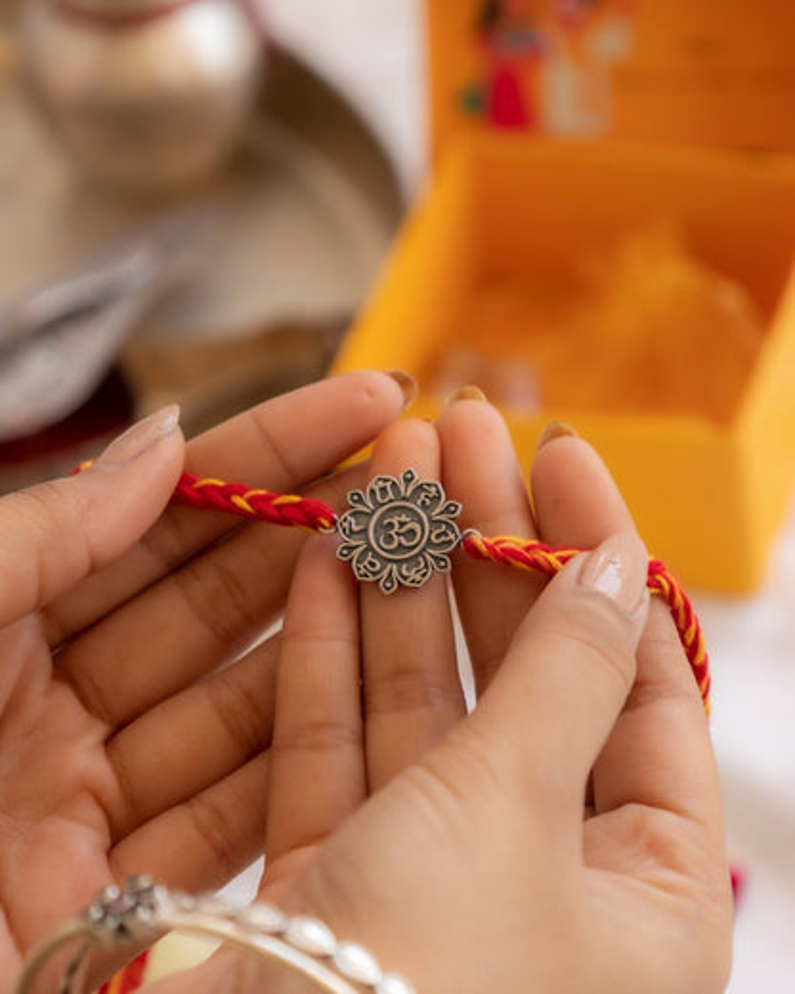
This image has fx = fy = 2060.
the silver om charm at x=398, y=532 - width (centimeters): 2.1
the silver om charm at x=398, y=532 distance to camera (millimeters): 332
